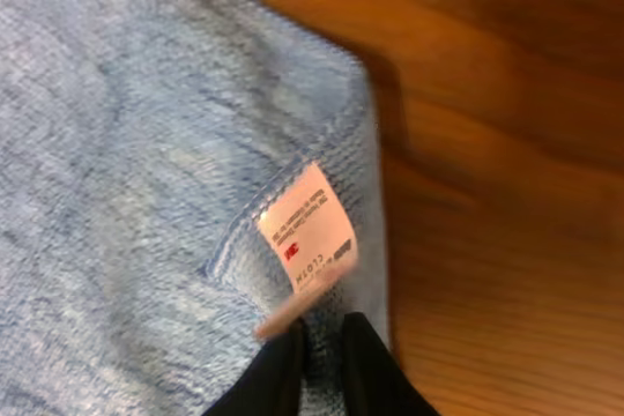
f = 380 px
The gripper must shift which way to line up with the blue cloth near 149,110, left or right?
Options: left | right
left
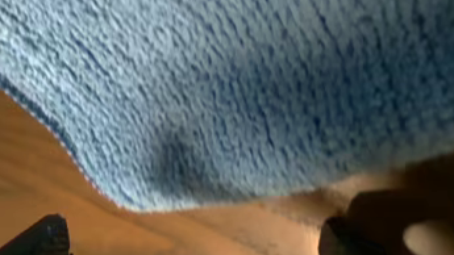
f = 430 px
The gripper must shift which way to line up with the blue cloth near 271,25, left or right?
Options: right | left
right
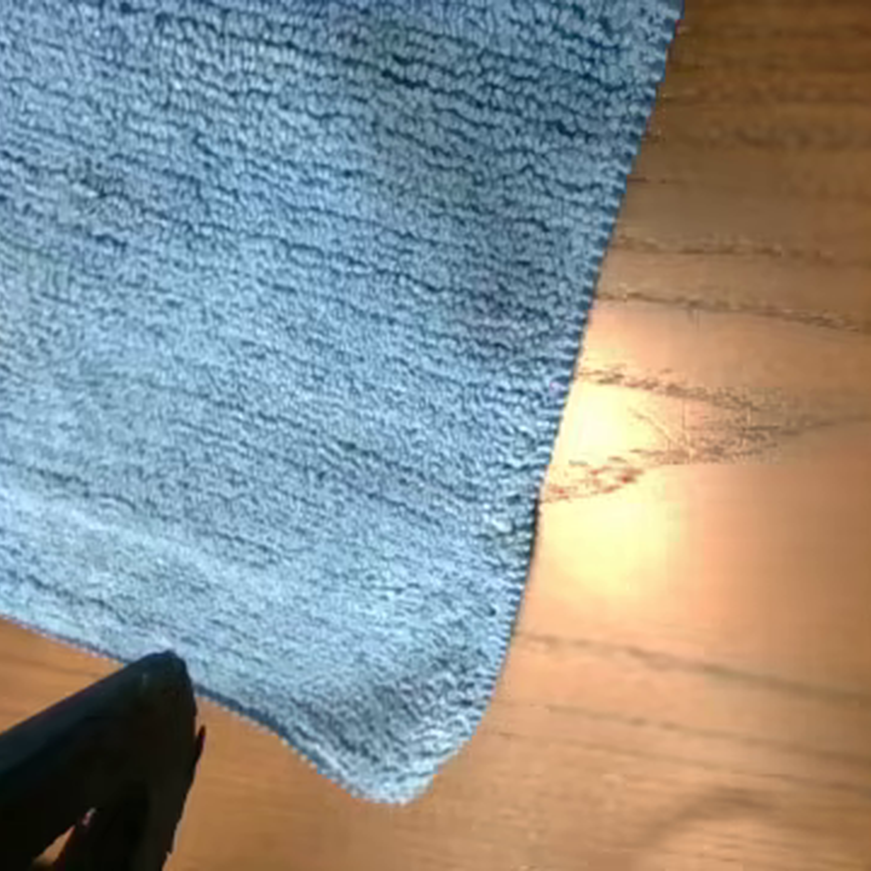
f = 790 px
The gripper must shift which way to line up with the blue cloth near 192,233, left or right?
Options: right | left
left
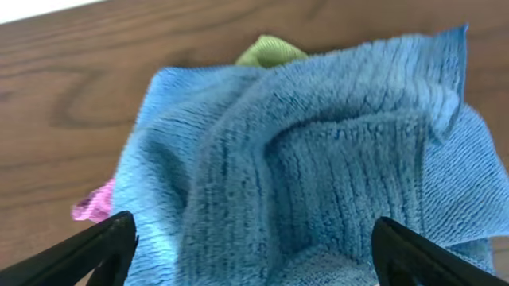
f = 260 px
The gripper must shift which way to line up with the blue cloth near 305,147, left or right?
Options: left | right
right
